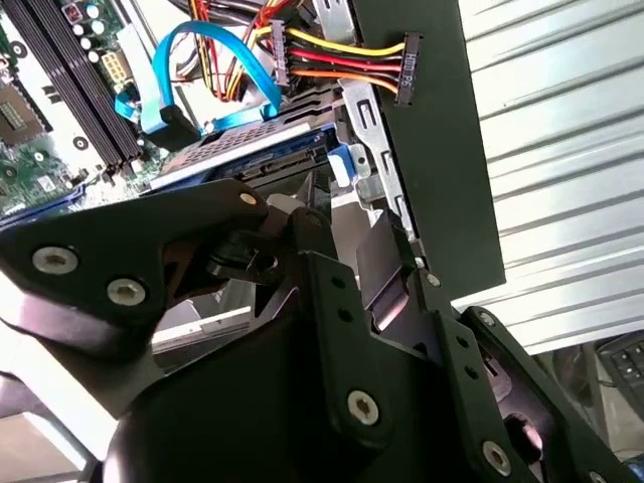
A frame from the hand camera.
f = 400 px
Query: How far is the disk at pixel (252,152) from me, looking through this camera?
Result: 197 mm
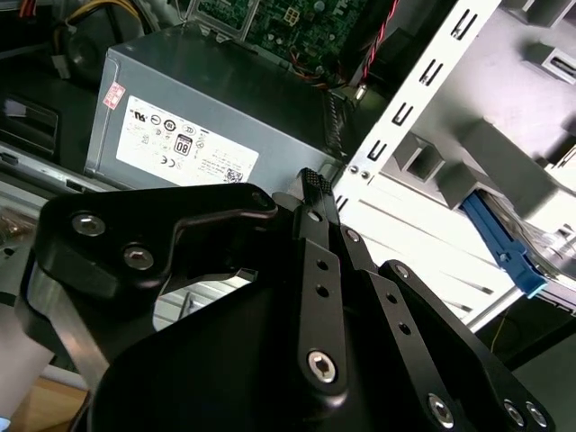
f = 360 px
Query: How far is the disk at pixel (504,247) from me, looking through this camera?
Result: 282 mm
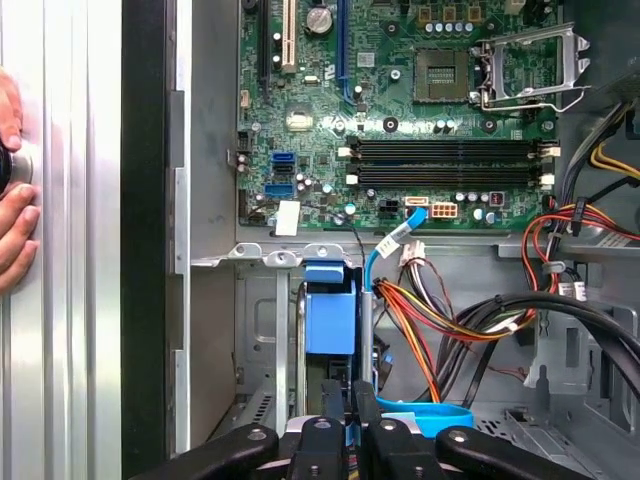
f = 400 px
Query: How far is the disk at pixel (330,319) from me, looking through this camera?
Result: 171 mm
